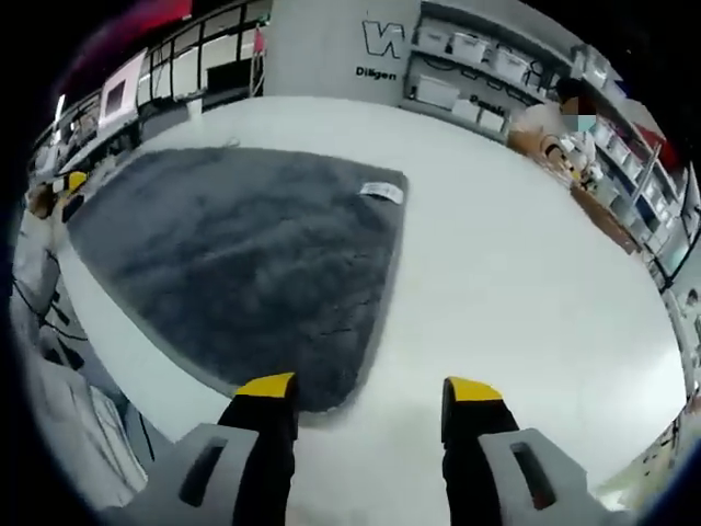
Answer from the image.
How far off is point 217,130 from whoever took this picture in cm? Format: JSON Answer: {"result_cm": 44.5}
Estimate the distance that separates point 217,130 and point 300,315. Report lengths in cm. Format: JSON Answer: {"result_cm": 60.1}
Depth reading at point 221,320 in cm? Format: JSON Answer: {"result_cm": 14.4}
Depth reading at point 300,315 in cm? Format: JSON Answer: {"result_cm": 15.9}
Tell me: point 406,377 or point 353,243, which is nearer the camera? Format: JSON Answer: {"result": "point 406,377"}
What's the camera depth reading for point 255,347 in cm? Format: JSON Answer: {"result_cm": 13.7}
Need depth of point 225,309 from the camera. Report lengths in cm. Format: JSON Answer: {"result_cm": 15.0}
